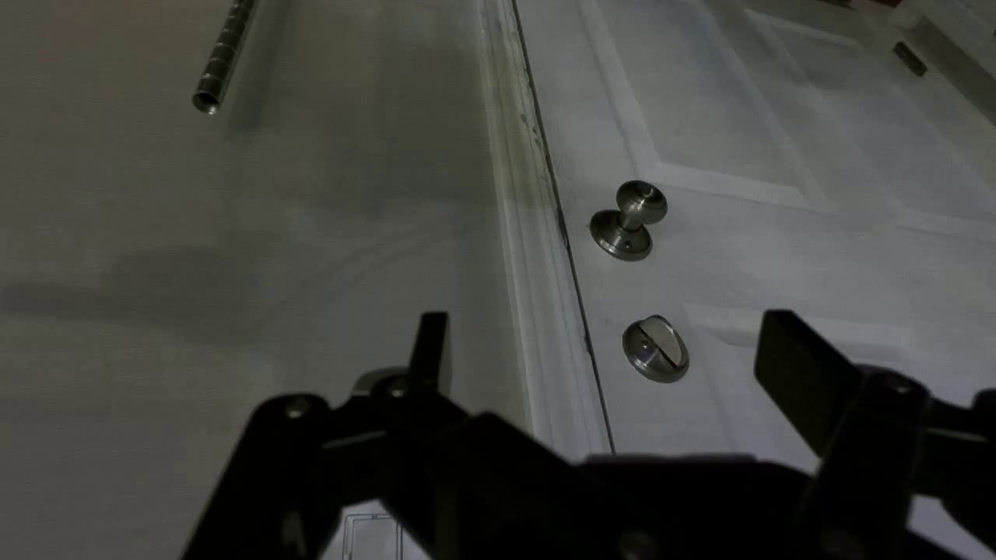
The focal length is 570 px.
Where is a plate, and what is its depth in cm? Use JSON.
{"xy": [373, 538], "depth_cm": 34.0}
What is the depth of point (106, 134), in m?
0.475
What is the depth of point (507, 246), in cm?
53.5
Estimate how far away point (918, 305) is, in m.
0.694
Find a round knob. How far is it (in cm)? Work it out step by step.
Position in the image: (640, 204)
Edges: (618, 208), (665, 197)
Span in pixels = sqrt((665 - 618)^2 + (208 - 197)^2) = 48 px
Real span ≈ 4.7 cm
Depth = focal length * real span / span in pixels = 570 * 4.7 / 48 = 55.8 cm
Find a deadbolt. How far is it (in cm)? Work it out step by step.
Position in the image: (656, 348)
Edges: (635, 322), (677, 380)
Span in pixels = sqrt((677 - 635)^2 + (380 - 322)^2) = 72 px
Real span ≈ 6.2 cm
Depth = focal length * real span / span in pixels = 570 * 6.2 / 72 = 49.1 cm
